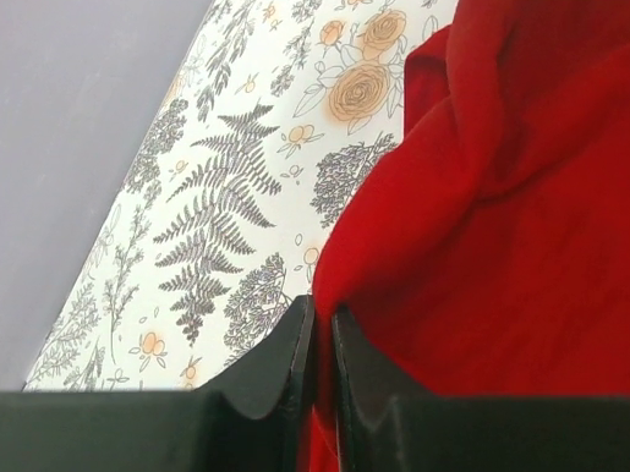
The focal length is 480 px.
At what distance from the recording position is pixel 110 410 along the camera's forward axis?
3.3 cm

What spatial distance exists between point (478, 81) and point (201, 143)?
23.2 centimetres

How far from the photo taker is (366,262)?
0.142 m

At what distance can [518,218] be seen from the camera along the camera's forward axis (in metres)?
0.159

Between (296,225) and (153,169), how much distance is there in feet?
0.498

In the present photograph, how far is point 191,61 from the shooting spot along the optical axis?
383mm

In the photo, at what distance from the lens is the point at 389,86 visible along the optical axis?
0.262 metres

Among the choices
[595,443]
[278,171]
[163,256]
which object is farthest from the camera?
[163,256]

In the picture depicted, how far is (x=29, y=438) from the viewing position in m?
0.032

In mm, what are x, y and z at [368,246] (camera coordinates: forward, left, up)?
(142, -16, -3)

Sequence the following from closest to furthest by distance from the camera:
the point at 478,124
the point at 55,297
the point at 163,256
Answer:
the point at 478,124 < the point at 163,256 < the point at 55,297

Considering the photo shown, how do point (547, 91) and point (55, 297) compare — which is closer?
point (547, 91)

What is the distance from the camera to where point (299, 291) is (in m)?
0.247

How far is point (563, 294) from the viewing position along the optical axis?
15.3 centimetres

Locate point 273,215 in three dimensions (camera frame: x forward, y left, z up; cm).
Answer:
(27.4, 2.3, 1.1)

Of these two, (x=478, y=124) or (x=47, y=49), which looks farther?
(x=47, y=49)

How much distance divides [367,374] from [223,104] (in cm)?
28.9

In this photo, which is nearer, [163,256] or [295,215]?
[295,215]

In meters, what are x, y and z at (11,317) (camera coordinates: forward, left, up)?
(0.362, 0.229, -0.062)

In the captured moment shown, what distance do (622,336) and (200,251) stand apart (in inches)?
8.95

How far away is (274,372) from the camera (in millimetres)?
86

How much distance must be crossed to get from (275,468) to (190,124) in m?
0.322

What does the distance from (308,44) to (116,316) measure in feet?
0.716
